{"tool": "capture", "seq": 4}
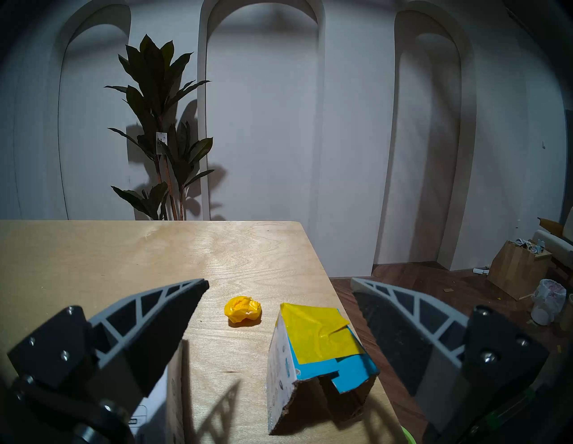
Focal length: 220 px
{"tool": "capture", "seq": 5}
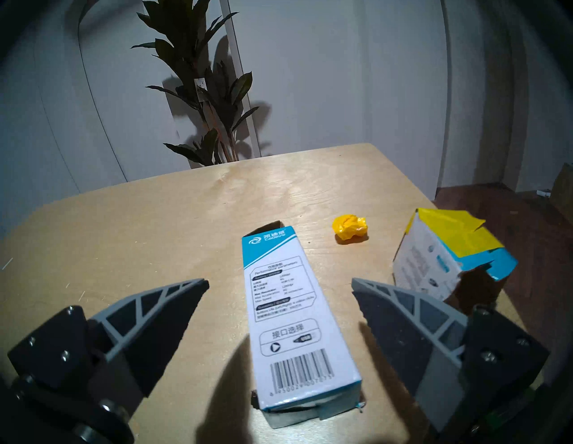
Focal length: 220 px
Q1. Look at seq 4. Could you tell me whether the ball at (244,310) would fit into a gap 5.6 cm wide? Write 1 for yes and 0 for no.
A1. 1

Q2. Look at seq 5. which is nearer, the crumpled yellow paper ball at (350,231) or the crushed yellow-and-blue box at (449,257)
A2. The crushed yellow-and-blue box.

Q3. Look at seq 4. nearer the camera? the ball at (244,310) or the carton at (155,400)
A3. The carton.

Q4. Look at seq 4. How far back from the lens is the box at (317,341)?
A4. ~11.8 cm.

